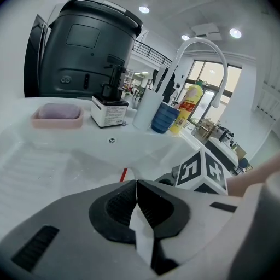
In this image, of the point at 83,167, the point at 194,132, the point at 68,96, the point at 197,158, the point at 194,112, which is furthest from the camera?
the point at 194,112

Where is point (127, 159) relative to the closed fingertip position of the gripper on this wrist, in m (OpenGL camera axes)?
(-0.043, -0.012, -0.157)

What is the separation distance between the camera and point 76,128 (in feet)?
0.50

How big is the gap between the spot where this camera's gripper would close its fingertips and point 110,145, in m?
0.14

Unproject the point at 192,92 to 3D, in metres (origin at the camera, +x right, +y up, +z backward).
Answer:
(0.192, 0.172, -0.247)

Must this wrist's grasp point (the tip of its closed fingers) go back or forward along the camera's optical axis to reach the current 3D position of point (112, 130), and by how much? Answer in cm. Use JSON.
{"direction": "forward", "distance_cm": 8.7}

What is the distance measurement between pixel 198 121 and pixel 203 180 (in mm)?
4190

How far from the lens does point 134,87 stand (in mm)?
4378

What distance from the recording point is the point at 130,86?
174.83 inches

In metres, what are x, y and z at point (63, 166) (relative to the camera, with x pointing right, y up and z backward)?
(-0.164, -0.057, -0.134)

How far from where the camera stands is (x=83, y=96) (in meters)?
0.39

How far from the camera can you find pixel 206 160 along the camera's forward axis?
105 mm

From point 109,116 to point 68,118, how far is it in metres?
0.09

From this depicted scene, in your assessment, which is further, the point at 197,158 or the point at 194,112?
the point at 194,112

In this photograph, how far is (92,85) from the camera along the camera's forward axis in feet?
1.25

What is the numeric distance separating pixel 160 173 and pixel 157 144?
0.13 metres

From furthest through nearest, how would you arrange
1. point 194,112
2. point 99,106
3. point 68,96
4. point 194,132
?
point 194,112 → point 194,132 → point 68,96 → point 99,106

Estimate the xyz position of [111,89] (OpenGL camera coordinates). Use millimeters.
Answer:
(-58, 105, -151)

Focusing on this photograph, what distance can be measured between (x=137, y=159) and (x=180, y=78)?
6.75 meters

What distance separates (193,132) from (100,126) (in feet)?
10.94

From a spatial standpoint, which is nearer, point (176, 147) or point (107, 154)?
point (107, 154)

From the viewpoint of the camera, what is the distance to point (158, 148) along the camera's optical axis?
306 millimetres

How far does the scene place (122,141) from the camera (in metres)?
0.23

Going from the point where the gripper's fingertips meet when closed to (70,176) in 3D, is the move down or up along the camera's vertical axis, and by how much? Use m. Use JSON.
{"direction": "down", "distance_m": 0.030}

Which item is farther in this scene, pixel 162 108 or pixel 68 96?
pixel 68 96

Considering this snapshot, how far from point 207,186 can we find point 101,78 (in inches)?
24.04

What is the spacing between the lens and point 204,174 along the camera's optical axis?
86 mm
